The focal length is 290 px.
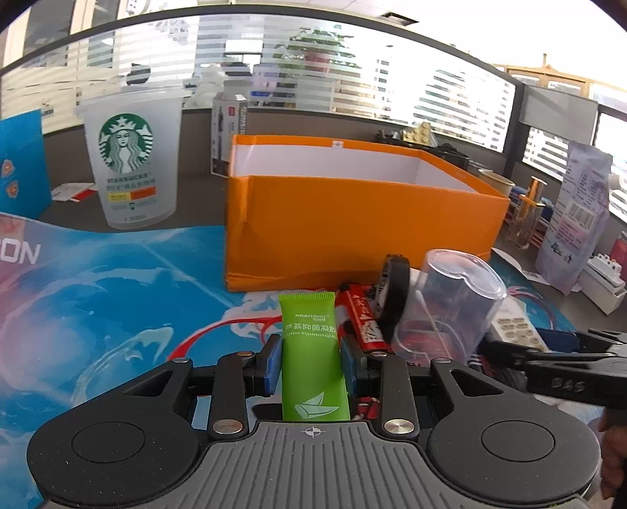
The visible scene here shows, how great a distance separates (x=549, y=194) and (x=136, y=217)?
2.711 ft

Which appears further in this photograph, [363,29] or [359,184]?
[363,29]

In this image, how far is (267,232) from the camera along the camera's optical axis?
22.6 centimetres

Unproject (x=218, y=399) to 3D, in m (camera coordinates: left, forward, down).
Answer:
(0.025, 0.069, 0.034)

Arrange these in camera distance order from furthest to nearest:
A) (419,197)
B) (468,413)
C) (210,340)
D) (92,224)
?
1. (92,224)
2. (419,197)
3. (210,340)
4. (468,413)

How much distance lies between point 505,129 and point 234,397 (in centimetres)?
84.6

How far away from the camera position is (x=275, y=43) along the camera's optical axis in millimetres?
425

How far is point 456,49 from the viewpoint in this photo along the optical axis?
0.461m

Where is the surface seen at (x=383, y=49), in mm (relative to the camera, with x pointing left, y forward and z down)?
(-140, 457, -450)

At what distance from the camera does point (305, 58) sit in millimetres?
453

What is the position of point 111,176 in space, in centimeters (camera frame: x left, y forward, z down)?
(24.6, 27.8, -11.4)

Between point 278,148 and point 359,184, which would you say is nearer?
point 359,184

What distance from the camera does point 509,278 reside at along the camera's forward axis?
32.7 centimetres

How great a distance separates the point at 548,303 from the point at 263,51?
2.042ft

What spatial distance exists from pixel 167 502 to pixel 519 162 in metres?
0.875

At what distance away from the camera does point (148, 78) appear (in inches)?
16.10

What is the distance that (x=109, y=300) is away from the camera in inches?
8.52

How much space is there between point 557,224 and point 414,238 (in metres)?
0.279

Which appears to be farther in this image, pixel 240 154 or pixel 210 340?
pixel 240 154

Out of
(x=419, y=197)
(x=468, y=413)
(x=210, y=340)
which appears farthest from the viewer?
(x=419, y=197)

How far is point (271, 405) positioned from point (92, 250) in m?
0.278

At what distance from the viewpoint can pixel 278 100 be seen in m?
0.495

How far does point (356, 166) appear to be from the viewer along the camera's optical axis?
0.409 m
